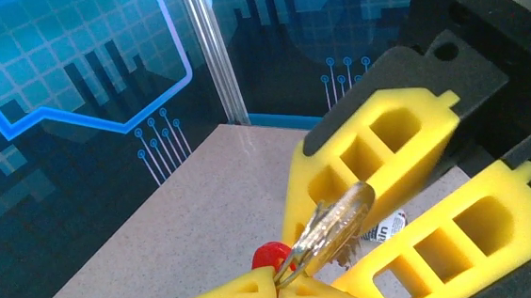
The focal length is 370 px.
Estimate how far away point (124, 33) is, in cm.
66.3
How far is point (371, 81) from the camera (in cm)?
9.4
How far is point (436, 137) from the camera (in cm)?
8.5
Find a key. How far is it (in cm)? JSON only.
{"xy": [328, 240], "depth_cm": 8.0}
